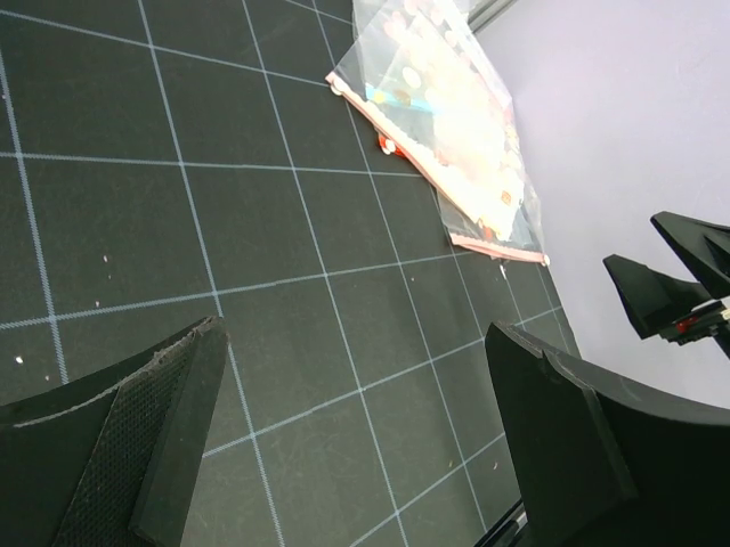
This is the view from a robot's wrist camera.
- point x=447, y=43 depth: 0.681 m
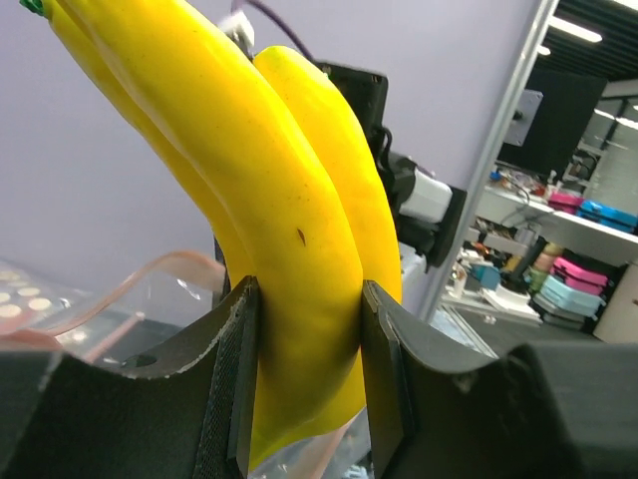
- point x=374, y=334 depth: 0.104 m
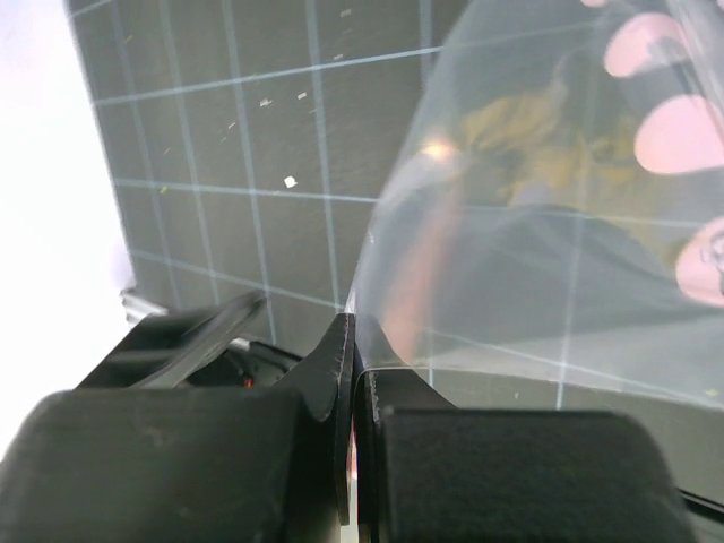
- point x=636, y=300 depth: 0.282 m
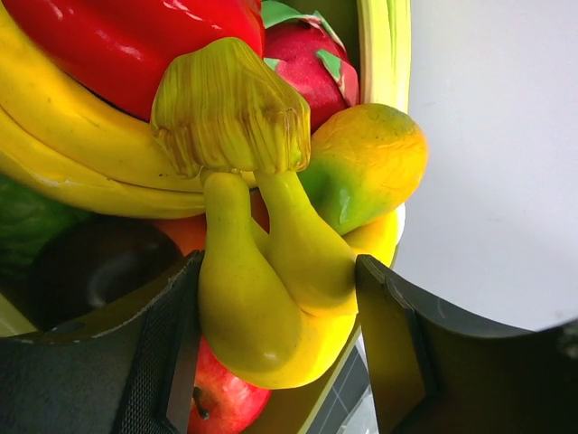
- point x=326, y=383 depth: 0.239 m
